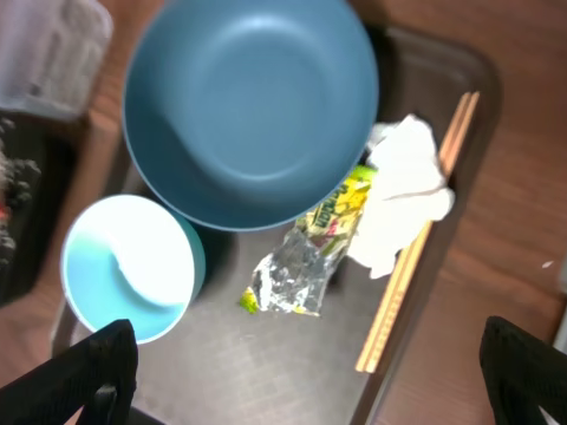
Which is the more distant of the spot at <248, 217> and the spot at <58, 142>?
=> The spot at <58, 142>.
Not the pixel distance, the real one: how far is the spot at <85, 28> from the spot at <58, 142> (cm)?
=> 11 cm.
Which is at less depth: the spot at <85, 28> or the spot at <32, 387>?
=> The spot at <32, 387>.
